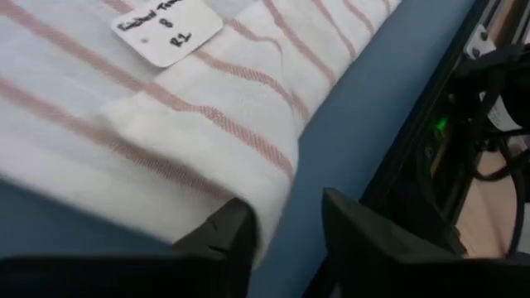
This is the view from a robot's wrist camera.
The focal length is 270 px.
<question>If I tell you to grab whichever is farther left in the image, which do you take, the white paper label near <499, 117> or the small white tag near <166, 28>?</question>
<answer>the small white tag</answer>
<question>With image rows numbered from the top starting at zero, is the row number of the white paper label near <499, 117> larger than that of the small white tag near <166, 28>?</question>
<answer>yes</answer>
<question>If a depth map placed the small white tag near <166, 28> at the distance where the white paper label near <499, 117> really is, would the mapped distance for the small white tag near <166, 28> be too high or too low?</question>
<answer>too high</answer>
